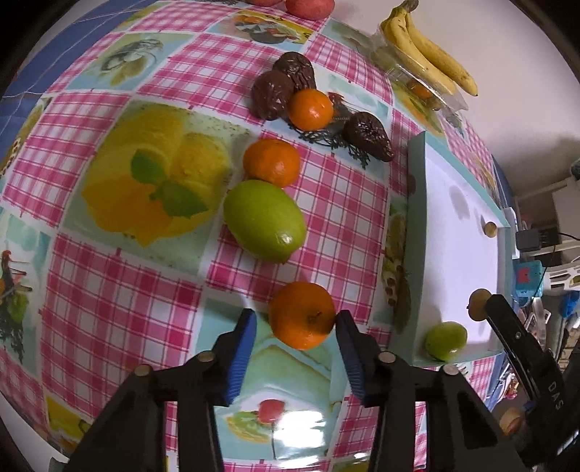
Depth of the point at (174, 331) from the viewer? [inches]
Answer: around 4 in
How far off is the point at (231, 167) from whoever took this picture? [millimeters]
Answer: around 140 mm
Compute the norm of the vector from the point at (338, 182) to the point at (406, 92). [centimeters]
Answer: around 25 cm
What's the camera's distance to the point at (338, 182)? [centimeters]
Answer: around 17 cm
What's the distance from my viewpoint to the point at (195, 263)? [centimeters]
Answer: around 12 cm
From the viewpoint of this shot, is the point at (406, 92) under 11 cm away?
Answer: nope
